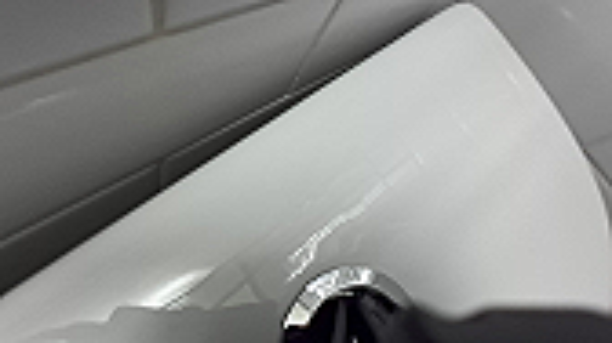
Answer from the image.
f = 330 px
- Looking at this photo, what's the depth of the spot at (373, 136)? [mm] Roughly is fine.
- 165 mm
- Range to the spot at (329, 224)? [mm] Roughly is fine.
- 139 mm
- How far back from the spot at (162, 49) is the spot at (136, 155) along the optical axis? [mm] Roughly is fine.
- 42 mm
- What distance is there between the spot at (60, 242) and the spot at (533, 220)? [mm] Roughly is fine.
- 241 mm
- what depth is the spot at (533, 220) at
[mm] Roughly is fine.
- 177 mm
- Looking from the camera, how much further away is the spot at (562, 202) than the spot at (60, 242)? [mm] Roughly is fine.
- 38 mm
- Between the spot at (329, 224) and the spot at (373, 136), what's the distance? [mm] Roughly is fine.
- 54 mm
- Tell me how far it is between the spot at (136, 155) and the spot at (562, 202). [mm] Roughly is fine.
- 229 mm
